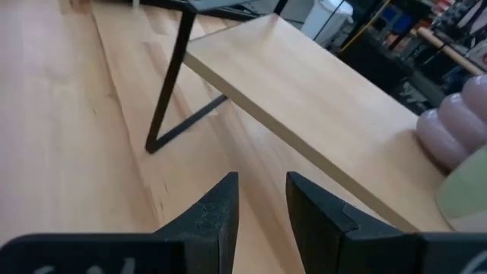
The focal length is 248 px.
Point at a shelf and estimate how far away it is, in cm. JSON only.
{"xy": [320, 99], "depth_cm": 23.9}
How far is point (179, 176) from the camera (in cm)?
29.0
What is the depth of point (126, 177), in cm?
26.4
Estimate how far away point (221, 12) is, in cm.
60.4
